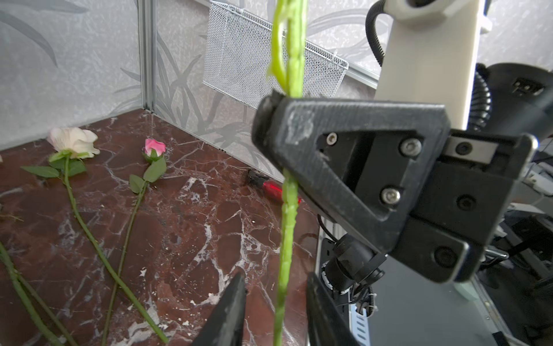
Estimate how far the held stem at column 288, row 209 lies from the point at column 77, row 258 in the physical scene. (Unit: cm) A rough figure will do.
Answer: ~43cm
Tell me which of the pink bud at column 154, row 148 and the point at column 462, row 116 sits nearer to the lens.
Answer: the point at column 462, row 116
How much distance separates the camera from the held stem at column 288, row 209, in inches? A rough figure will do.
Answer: ~3in
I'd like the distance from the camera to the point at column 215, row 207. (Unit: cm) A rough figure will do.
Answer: ~49cm
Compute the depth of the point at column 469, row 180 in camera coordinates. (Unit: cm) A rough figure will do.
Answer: ~8cm
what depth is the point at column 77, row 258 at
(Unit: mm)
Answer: ~319mm
